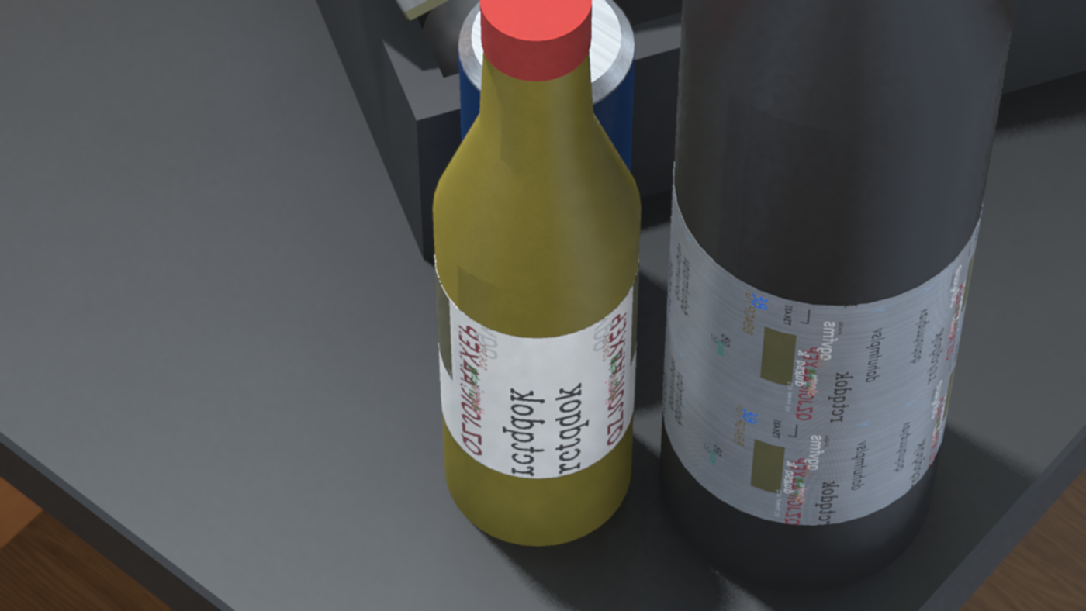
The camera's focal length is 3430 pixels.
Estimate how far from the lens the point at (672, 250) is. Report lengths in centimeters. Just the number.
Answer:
99.0
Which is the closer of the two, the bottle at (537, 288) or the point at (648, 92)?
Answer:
bottle at (537, 288)
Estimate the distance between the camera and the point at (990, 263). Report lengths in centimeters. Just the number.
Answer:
114.8
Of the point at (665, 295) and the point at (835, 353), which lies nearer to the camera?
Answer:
point at (835, 353)
